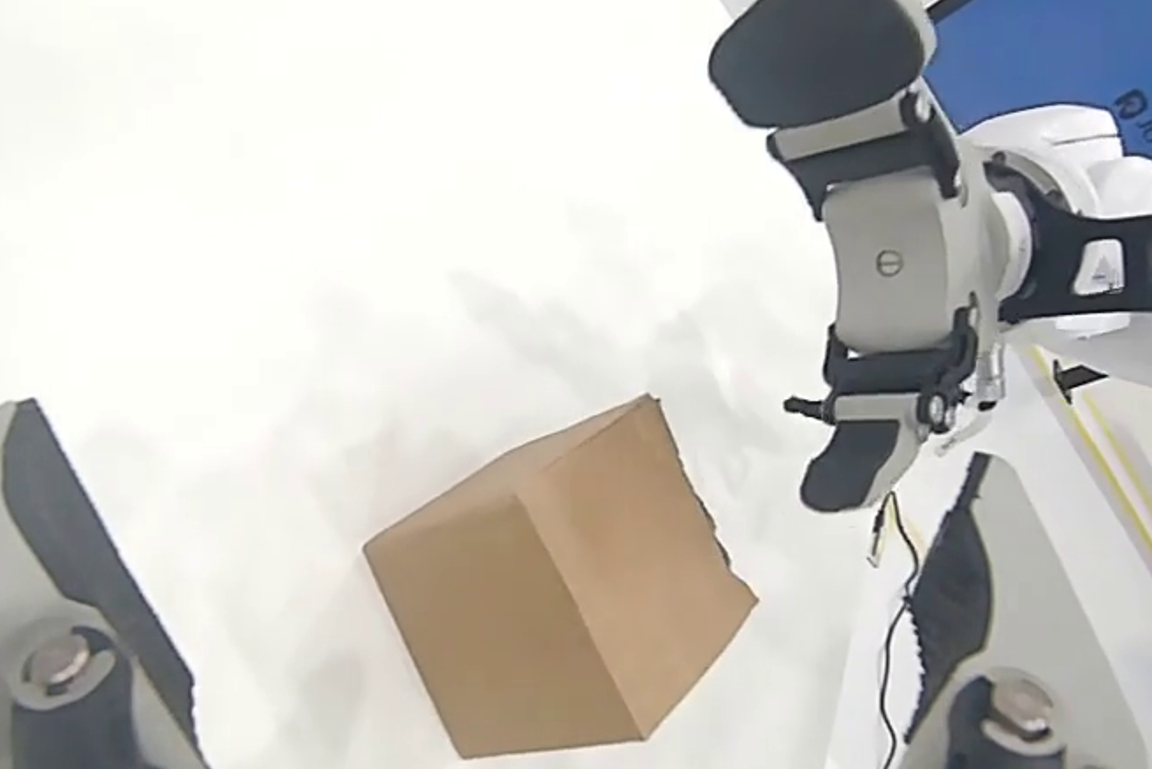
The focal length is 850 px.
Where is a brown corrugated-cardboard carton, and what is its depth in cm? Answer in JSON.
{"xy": [561, 597], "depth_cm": 23.3}
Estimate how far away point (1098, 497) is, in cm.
316.7
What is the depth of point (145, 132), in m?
0.273
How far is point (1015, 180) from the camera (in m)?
0.307
